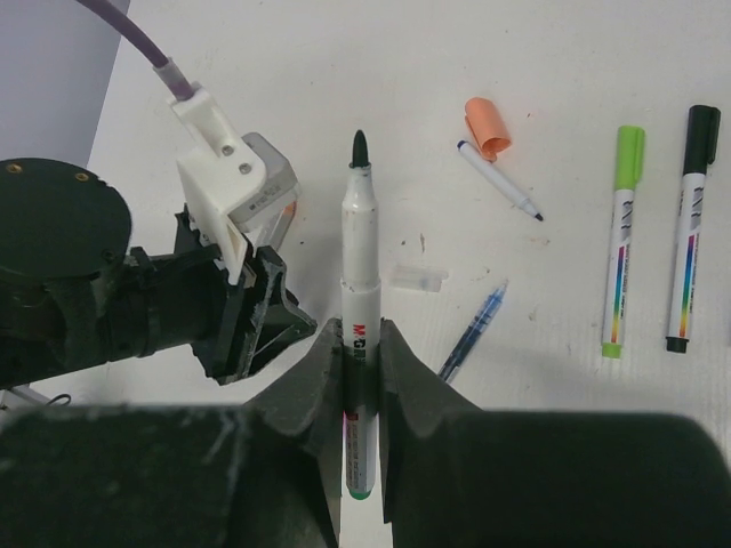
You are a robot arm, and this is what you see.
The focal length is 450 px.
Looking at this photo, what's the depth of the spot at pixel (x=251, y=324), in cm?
27.8 centimeters, roughly.

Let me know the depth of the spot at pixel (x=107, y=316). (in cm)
22.5 centimeters, roughly.

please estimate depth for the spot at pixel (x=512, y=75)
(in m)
That's 0.325 meters.

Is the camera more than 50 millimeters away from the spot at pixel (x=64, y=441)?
No.

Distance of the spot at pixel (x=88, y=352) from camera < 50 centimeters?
Yes.

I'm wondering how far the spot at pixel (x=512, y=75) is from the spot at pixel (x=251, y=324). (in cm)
roughly 25.7 centimeters

